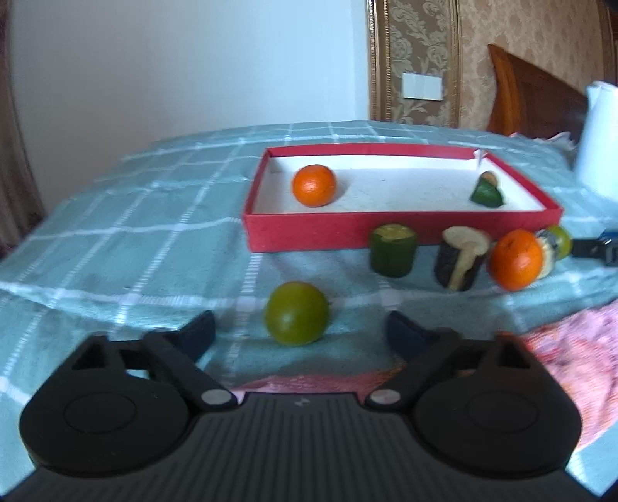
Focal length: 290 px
Camera's view: is rightward or leftward the way to push the green round fruit seen at [296, 317] so it ends up touching the dark green avocado seen at [486, 195]?
Answer:
rightward
Should the photographer's focus distance for the dark green avocado seen at [486, 195] be set farther or nearer compared with that for the green round fruit seen at [296, 317]?
Answer:
farther
A rangefinder aimed at the green round fruit seen at [296, 317] accidentally measured the dark green avocado seen at [486, 195] instead. Is the resulting reading for the green round fruit seen at [296, 317] too low or too high?
Answer:
too high
If the dark green avocado seen at [486, 195] were pulled directly toward the green round fruit seen at [296, 317], would it move to the right or left in the image?
Answer:
left
